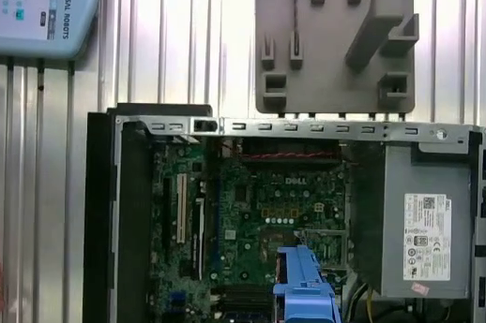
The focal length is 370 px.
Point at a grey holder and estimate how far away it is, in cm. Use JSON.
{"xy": [337, 28], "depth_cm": 48.5}
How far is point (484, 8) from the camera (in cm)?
49.8
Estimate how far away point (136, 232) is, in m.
0.39
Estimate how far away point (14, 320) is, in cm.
48.6
